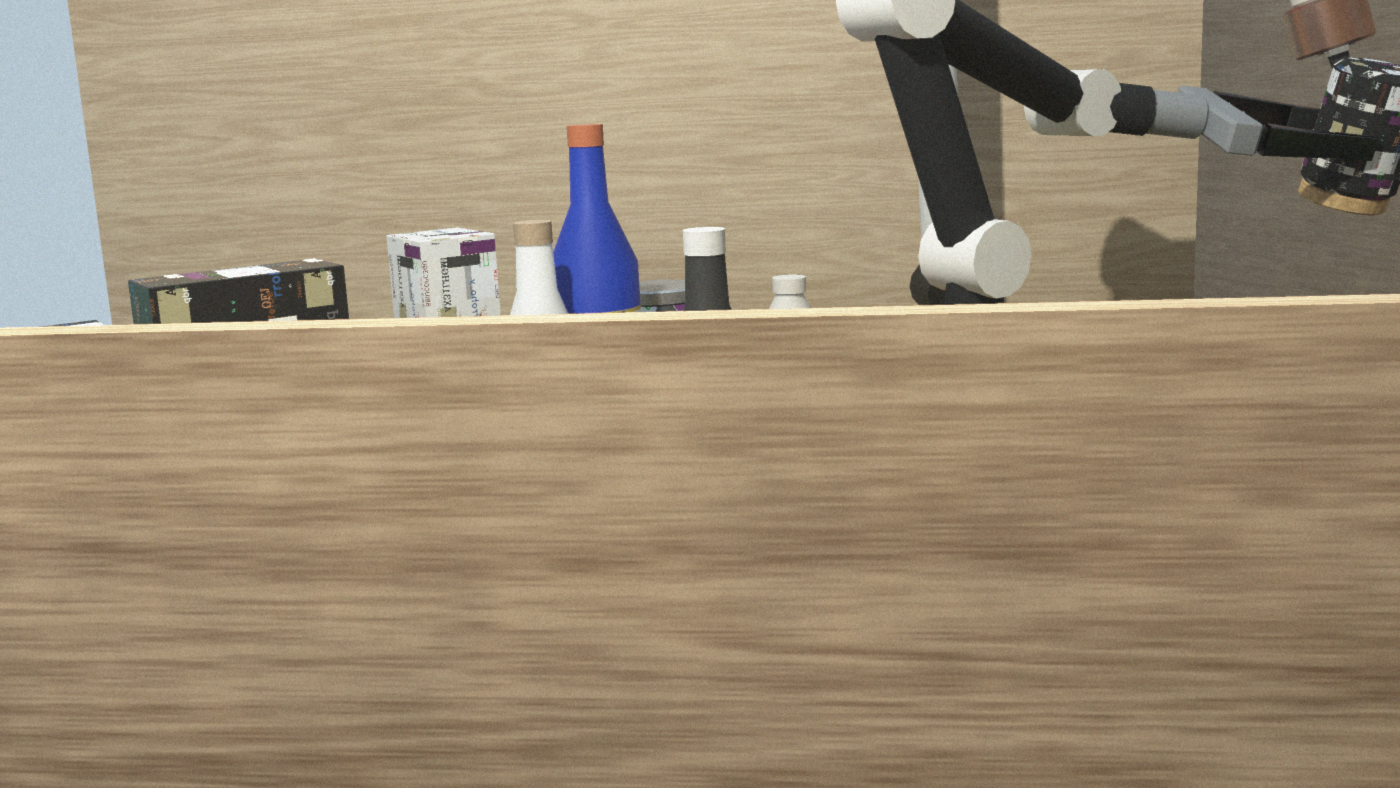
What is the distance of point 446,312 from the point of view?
126.4 centimetres

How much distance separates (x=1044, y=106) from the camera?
1.261 m

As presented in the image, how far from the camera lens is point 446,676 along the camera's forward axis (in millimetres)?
637

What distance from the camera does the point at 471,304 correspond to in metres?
1.276

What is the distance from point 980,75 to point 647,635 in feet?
2.309

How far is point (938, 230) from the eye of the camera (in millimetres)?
1121

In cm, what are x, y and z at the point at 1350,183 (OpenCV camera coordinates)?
(60.6, -19.6, 133.8)

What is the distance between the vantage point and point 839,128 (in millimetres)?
1614

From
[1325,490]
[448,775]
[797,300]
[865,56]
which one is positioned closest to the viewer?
[1325,490]

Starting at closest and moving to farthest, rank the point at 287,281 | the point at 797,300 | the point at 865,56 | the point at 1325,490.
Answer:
the point at 1325,490 < the point at 287,281 < the point at 797,300 < the point at 865,56

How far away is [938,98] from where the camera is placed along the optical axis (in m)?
1.067

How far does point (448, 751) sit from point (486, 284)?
69.1 centimetres

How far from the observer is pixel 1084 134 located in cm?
130.8

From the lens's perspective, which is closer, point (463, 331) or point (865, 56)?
point (463, 331)

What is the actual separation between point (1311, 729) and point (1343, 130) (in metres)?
0.896

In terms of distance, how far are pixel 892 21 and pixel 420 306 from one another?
19.22 inches

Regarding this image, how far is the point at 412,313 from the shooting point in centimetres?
128.1

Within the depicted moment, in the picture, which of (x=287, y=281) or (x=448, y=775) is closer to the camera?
(x=448, y=775)

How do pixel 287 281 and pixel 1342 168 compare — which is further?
pixel 1342 168

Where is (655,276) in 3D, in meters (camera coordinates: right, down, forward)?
(-0.052, -0.137, 1.678)

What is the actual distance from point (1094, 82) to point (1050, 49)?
0.292 m

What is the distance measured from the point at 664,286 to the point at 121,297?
30.44 inches

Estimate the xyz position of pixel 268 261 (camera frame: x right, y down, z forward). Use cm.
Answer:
(-52.0, -16.0, 173.1)
